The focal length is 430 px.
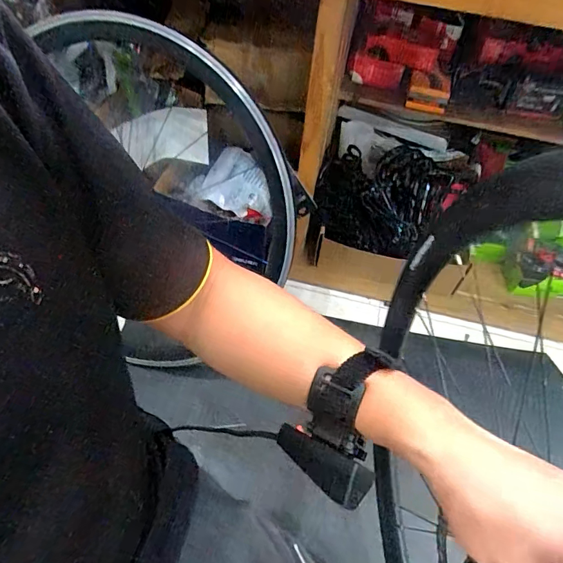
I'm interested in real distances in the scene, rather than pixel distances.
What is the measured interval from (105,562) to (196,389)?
1.686 ft

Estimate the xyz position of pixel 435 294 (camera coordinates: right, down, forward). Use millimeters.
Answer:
(349, 28, 975)

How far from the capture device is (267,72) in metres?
0.801

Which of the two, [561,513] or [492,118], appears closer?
[561,513]

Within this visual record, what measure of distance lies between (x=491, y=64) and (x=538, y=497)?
0.824 metres

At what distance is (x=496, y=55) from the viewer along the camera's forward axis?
0.819 m

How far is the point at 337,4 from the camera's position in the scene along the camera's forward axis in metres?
0.572

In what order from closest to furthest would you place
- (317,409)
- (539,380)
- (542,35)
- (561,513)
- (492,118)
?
(561,513), (317,409), (542,35), (492,118), (539,380)

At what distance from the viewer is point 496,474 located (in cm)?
23.6

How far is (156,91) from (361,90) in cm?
42.8

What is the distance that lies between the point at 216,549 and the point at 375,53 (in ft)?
2.976

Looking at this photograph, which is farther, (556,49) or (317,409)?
(556,49)

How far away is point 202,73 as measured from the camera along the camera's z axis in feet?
2.180

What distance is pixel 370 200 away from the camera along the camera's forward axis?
2.871 ft

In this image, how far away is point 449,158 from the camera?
1038 millimetres

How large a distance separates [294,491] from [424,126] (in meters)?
0.807

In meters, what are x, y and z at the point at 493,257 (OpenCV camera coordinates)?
(0.480, -0.053, 0.974)

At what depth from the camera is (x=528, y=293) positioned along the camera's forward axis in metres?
0.952

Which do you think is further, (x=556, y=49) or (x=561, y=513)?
(x=556, y=49)

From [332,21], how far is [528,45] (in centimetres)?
40.8

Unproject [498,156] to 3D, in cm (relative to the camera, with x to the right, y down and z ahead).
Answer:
(49.4, -28.4, 97.8)

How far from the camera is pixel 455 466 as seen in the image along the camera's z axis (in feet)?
0.793

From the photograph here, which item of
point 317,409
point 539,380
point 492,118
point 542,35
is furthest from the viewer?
point 539,380
